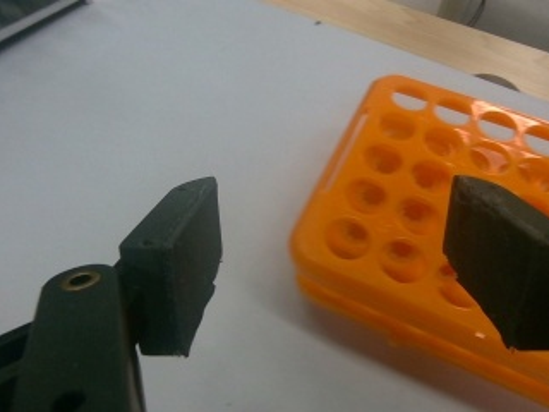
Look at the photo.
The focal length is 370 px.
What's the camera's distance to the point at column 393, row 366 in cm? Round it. About 16 cm
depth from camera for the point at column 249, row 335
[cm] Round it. About 17 cm
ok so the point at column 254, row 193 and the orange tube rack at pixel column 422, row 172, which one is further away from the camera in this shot The point at column 254, row 193
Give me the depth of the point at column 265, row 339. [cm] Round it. About 17 cm
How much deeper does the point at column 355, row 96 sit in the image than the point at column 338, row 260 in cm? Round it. About 12 cm
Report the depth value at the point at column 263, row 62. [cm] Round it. About 28 cm
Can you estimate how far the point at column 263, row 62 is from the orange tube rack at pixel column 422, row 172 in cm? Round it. About 17 cm
